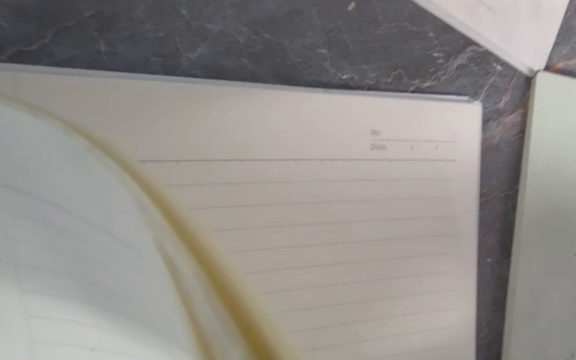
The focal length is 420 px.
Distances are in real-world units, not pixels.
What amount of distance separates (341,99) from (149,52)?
0.229 feet

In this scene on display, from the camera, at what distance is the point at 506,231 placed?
7.52 inches

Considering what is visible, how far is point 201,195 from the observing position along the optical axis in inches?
6.76

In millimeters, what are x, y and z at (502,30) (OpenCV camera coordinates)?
(101, -67, 179)

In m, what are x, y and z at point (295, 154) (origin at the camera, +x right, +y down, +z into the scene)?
(0.004, -0.010, 0.174)

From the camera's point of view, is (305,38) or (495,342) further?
(495,342)

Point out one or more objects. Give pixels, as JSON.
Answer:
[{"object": "raised page", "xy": [233, 315]}]

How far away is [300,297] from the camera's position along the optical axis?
7.08 inches

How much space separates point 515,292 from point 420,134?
0.307ft

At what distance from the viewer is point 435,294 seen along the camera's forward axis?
0.188 metres

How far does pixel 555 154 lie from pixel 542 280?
6.3 centimetres

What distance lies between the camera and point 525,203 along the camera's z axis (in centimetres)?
19.1

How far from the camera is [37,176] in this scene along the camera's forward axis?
0.164 metres

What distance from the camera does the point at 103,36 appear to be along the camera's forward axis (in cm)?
16.7

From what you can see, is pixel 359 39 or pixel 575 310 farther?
pixel 575 310

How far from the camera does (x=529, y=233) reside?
0.632 feet

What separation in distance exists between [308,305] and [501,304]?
0.099 metres
